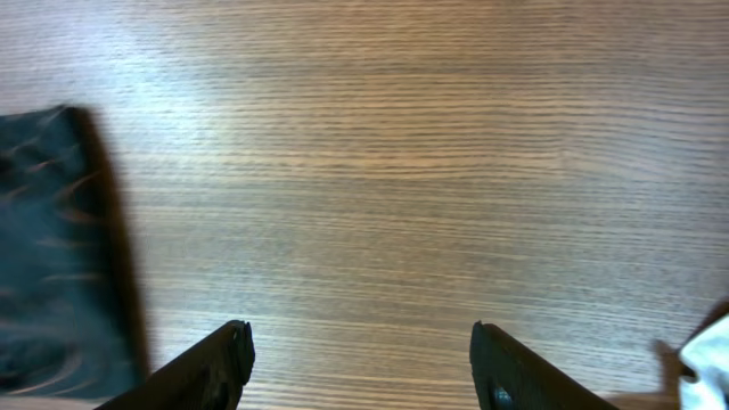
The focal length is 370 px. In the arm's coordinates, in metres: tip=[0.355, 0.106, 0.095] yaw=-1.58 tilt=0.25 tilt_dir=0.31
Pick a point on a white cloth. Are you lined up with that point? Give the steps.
White cloth: pixel (704, 352)
Going straight down, the gripper lands at: (377, 230)
Error right in the image: about 0.172 m
Error up in the image: about -0.060 m
Image right, in the arm's axes = (cos(yaw), sin(yaw)) = (cos(-1.58), sin(-1.58)) = (-0.009, -1.000)
Image up, in the arm's axes = (-sin(yaw), cos(yaw)) = (1.000, -0.009)
Move = error right * image right + error up * image up = 0.172 * (-0.009, -1.000) + (-0.060) * (1.000, -0.009) = (-0.062, -0.171) m
Target = tip + move = (0.355, 0.106) + (-0.062, -0.171) = (0.293, -0.065) m
Distance to move = sqrt((-0.062)^2 + (-0.171)^2) = 0.182 m
Lined up (within 0.02 m)? 0.182 >= 0.02, so no
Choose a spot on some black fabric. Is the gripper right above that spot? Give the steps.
Black fabric: pixel (66, 351)
Going straight down, the gripper lands at: (377, 230)
Error right in the image: about -0.201 m
Error up in the image: about -0.088 m
Image right, in the arm's axes = (cos(yaw), sin(yaw)) = (cos(-1.58), sin(-1.58)) = (-0.009, -1.000)
Image up, in the arm's axes = (-sin(yaw), cos(yaw)) = (1.000, -0.009)
Move = error right * image right + error up * image up = -0.201 * (-0.009, -1.000) + (-0.088) * (1.000, -0.009) = (-0.086, 0.202) m
Target = tip + move = (0.355, 0.106) + (-0.086, 0.202) = (0.269, 0.308) m
Distance to move = sqrt((-0.086)^2 + 0.202^2) = 0.220 m
Lined up (within 0.02 m)? 0.220 >= 0.02, so no
